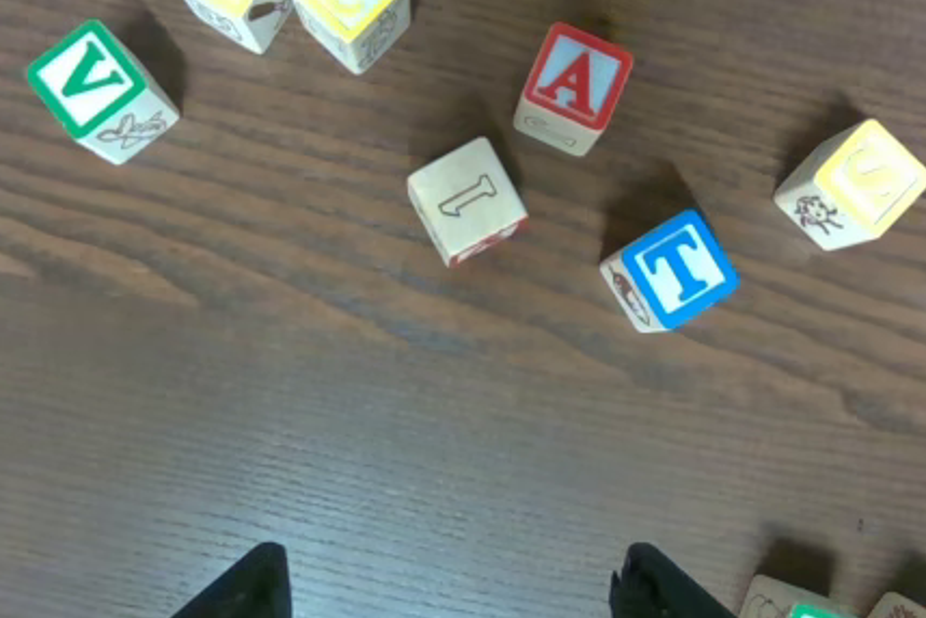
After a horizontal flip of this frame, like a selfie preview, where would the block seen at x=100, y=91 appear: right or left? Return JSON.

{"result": "right"}

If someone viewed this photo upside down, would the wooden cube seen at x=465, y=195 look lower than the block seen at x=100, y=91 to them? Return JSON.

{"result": "no"}

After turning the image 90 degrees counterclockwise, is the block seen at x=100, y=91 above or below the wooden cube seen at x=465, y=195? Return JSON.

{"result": "below"}

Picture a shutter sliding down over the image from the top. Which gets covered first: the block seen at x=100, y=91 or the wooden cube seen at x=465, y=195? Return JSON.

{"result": "the block"}

